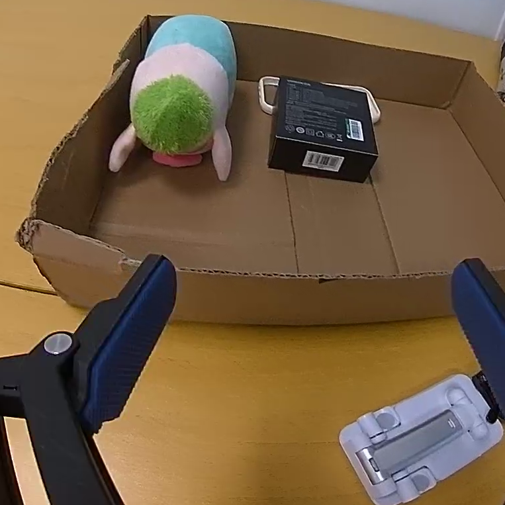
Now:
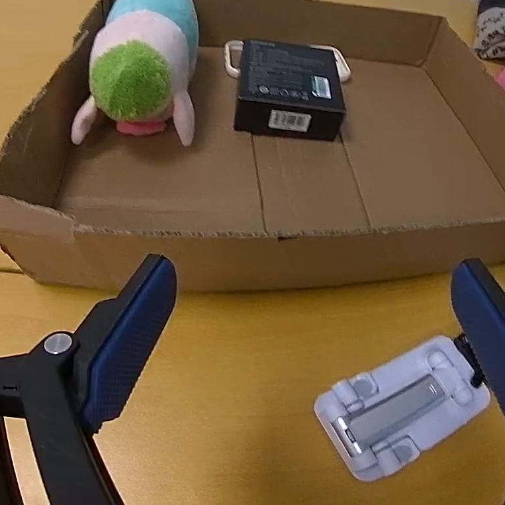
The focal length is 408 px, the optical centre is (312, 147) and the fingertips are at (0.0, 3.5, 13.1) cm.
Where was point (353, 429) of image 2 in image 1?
[376, 459]
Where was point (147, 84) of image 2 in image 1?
[191, 120]
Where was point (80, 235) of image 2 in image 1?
[127, 267]
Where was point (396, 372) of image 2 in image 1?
[418, 407]
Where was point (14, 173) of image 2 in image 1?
[55, 199]
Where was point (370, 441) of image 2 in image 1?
[391, 470]
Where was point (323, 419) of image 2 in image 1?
[348, 449]
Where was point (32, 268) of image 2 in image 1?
[67, 291]
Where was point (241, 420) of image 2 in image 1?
[268, 447]
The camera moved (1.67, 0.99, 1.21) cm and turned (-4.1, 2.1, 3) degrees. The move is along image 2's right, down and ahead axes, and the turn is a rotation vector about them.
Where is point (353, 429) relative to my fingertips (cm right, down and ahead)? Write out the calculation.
Match in image 1: (376, 459)
Lens distortion: too large to triangulate
Depth ≈ 18.1 cm
Right of the camera ≈ 2.2 cm
Down from the camera ≈ 15.2 cm
From the fingertips = (right, down, depth) − fingertips = (2.2, 15.2, 18.1) − (0.0, 3.5, 13.1) = (2.2, 11.7, 5.0) cm
Between the fingers? no
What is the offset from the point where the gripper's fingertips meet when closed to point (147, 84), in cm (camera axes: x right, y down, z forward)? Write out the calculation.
Match in image 1: (191, 120)
Lens distortion: too large to triangulate
Depth ≈ 27.6 cm
Right of the camera ≈ -12.0 cm
Down from the camera ≈ -4.6 cm
From the fingertips = (right, down, depth) − fingertips = (-12.0, -4.6, 27.6) − (0.0, 3.5, 13.1) = (-12.0, -8.1, 14.5) cm
Between the fingers? no
